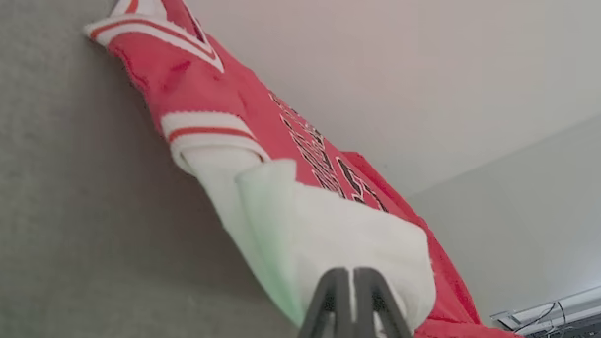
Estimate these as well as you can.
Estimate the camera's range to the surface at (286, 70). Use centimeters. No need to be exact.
About 56 cm.
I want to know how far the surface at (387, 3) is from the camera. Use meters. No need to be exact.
The depth is 0.50 m.
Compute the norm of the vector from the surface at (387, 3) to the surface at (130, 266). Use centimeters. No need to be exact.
I get 40 cm.
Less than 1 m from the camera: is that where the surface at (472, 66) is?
yes
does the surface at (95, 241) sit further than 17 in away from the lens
no
